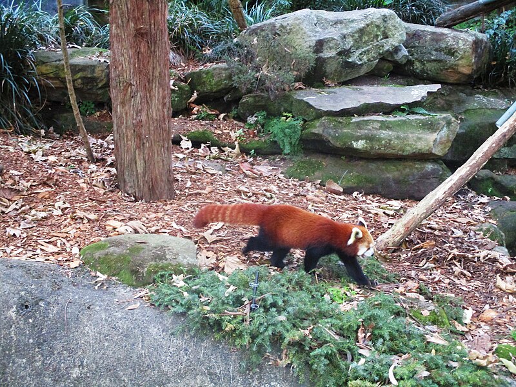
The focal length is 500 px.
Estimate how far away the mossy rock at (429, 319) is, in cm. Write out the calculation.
Edges: (411, 315), (448, 318)
Actual span ~ 30.0 cm
Span in pixels = sqrt((448 - 411)**2 + (318 - 315)**2) = 37 px
Distance = focal length * actual span / span in pixels = 500 * 30.0 / 37 = 405.4 cm
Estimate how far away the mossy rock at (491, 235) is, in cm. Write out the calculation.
Edges: (477, 227), (505, 245)
Actual span ~ 41.1 cm
Span in pixels = sqrt((505 - 477)**2 + (245 - 227)**2) = 33 px
Distance = focal length * actual span / span in pixels = 500 * 41.1 / 33 = 622.7 cm
